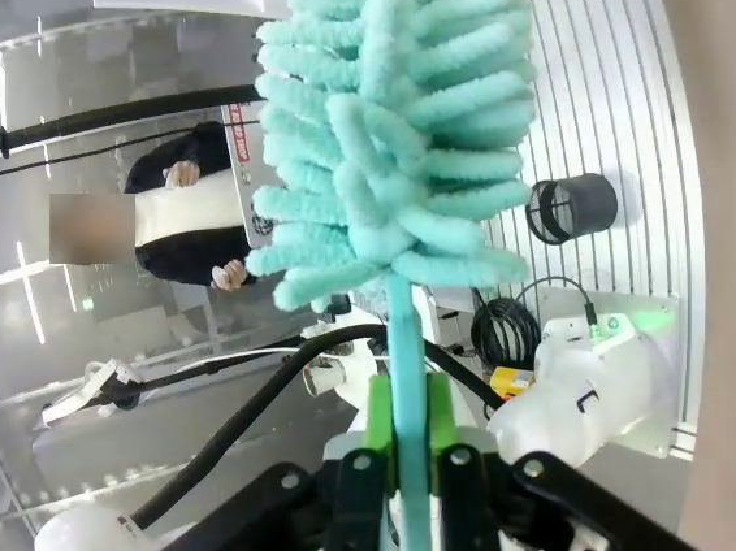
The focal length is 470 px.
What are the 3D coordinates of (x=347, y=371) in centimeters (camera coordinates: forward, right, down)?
(124.6, -5.5, 25.8)

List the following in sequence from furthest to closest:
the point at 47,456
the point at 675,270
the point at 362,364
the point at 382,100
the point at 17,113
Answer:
the point at 47,456
the point at 17,113
the point at 362,364
the point at 675,270
the point at 382,100

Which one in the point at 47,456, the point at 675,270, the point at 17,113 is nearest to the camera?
the point at 675,270

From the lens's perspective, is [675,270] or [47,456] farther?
[47,456]

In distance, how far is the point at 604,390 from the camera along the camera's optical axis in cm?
48.9

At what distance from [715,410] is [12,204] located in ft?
8.83

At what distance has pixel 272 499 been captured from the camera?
91 millimetres

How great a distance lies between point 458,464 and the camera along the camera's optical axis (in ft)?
0.32

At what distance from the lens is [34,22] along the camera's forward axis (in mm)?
1836

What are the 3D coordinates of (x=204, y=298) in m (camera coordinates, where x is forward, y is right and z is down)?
(2.489, -0.906, 0.124)

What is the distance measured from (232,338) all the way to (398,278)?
8.602 ft

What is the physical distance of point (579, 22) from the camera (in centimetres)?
51.0

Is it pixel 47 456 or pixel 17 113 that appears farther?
pixel 47 456

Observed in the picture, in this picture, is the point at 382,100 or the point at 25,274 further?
the point at 25,274

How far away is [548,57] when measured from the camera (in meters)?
0.57

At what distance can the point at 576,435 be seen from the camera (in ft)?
1.52

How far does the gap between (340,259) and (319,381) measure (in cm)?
136.3

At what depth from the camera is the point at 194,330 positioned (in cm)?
248.3

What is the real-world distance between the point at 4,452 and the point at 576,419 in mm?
2887

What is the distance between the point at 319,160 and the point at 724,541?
541mm

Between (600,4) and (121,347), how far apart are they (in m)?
2.53

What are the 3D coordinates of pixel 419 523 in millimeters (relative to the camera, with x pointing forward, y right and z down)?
(117, 14, 69)

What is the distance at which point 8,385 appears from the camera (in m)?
1.92
